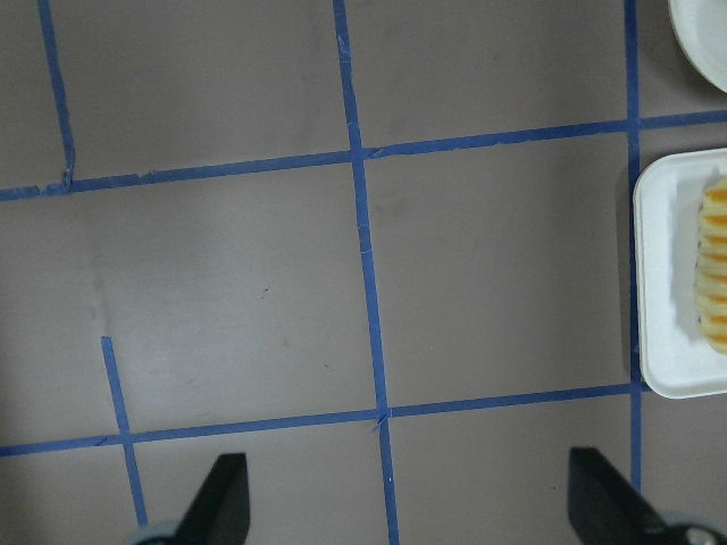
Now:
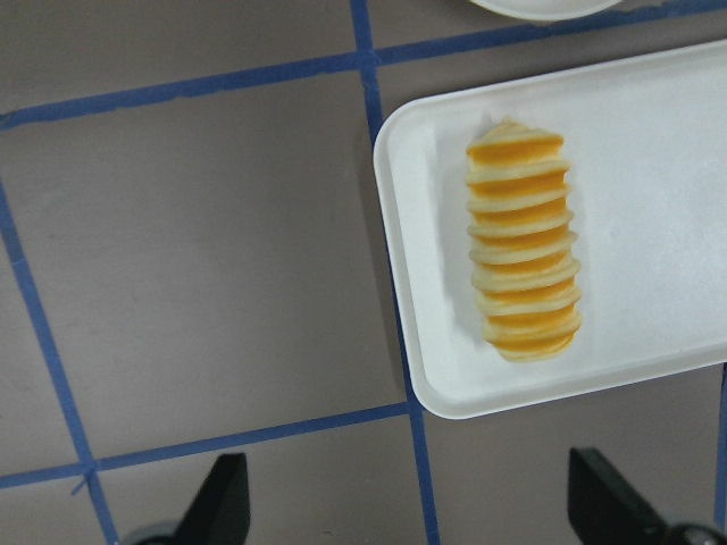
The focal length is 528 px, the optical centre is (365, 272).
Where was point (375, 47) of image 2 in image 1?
[640, 116]
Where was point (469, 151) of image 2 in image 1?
[708, 193]
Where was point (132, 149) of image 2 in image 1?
[461, 178]
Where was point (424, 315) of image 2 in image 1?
[653, 314]
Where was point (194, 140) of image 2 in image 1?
[505, 174]
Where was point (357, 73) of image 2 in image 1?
[625, 134]
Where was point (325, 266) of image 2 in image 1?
[583, 271]
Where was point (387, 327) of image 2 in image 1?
[623, 322]
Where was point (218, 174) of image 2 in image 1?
[517, 199]
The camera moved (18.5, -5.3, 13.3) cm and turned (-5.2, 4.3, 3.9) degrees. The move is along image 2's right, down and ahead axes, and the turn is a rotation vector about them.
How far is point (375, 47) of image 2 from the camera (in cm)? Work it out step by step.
In image 1: (640, 116)
Lens distortion: small
Without the rotation = (640, 116) rotated by (5.2, -4.3, -3.9) degrees = (587, 52)
Shift in x = 587 − 375 = 212 px
Pixels from centre = 587 − 365 = 222 px
Depth = (focal length × move right − pixels from centre × move ahead) ÷ shift = (528 × 18.5 − 222 × 13.3) ÷ 212 = (9768 − 2952.6) ÷ 212 = 6815.4 ÷ 212 = 32.1 cm
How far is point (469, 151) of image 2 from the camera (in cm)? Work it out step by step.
In image 1: (708, 193)
Lens distortion: small
Without the rotation = (708, 193) rotated by (5.2, -4.3, -3.9) degrees = (653, 126)
Shift in x = 653 − 469 = 184 px
Pixels from centre = 653 − 365 = 288 px
Depth = (focal length × move right − pixels from centre × move ahead) ÷ shift = (528 × 18.5 − 288 × 13.3) ÷ 184 = (9768 − 3830.4) ÷ 184 = 5937.6 ÷ 184 = 32.3 cm
